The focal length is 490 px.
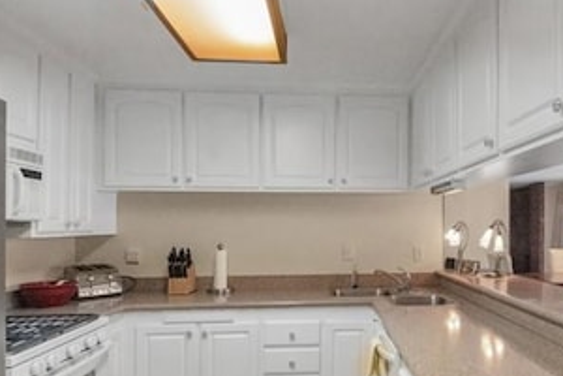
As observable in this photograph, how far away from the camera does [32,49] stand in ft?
9.19

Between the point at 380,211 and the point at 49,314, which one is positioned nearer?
the point at 49,314

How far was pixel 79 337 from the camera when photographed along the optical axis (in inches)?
94.7

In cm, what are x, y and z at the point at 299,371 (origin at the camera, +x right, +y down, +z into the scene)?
(12, 115, 293)

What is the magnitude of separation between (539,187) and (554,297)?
11.8 ft

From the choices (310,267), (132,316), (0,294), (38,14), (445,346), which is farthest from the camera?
(310,267)

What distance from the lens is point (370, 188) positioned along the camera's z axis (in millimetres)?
3375

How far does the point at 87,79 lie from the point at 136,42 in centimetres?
69

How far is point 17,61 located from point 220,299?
1645mm

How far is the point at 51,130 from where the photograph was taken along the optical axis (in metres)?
2.92

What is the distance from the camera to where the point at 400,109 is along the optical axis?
3.42 metres

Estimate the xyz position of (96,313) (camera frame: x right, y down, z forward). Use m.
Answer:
(-0.96, 0.69, 2.70)

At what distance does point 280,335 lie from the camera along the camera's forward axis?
2.96m

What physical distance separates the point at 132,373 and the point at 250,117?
1.79 metres

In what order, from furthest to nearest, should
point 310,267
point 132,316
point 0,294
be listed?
point 310,267, point 132,316, point 0,294

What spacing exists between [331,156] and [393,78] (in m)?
0.65

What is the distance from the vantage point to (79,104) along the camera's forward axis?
3.23 metres

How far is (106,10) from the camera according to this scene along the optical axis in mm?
2441

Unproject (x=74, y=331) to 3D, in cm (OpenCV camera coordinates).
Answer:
(-94, 69, 236)

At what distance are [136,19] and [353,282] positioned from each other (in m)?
2.14

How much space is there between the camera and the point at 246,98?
347cm

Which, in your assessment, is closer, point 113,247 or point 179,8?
point 179,8
